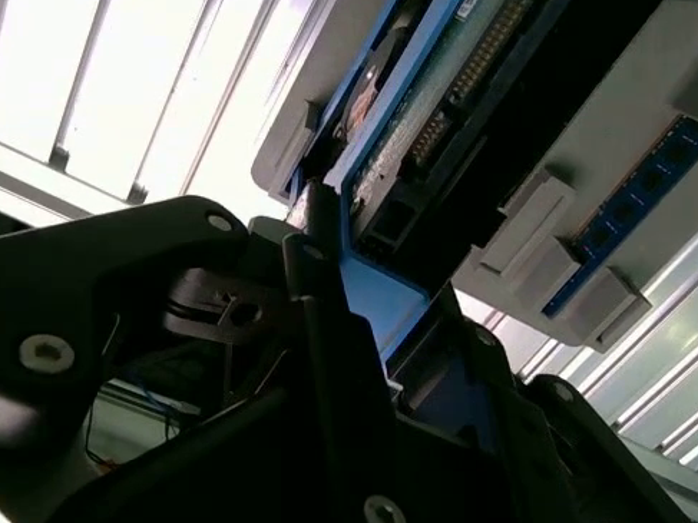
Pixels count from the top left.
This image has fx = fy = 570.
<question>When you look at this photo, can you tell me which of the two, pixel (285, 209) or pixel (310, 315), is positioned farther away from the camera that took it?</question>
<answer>Pixel (285, 209) is the more distant one.</answer>
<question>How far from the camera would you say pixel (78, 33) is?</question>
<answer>Somewhere near 9.5 inches.</answer>
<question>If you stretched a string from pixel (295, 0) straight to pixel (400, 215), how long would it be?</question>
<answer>Approximately 6.1 inches.</answer>
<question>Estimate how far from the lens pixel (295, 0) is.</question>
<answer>It's 9.4 inches away.</answer>
